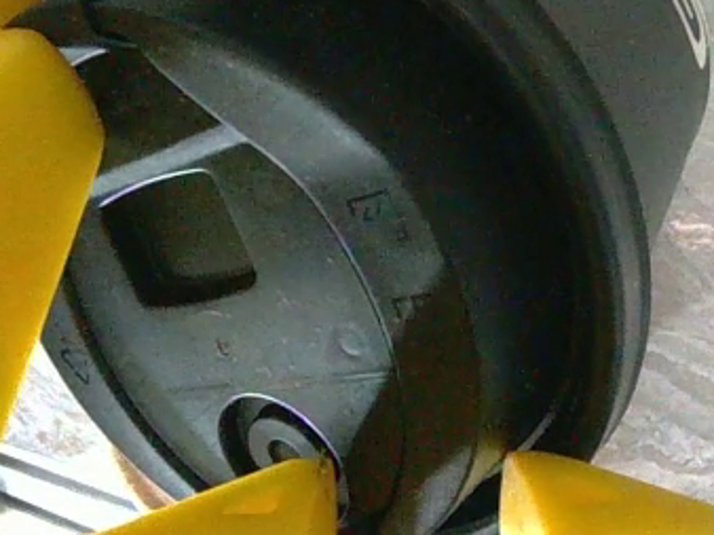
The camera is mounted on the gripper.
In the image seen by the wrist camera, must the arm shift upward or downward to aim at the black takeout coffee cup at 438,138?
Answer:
up
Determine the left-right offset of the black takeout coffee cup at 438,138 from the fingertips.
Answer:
0.1 centimetres right
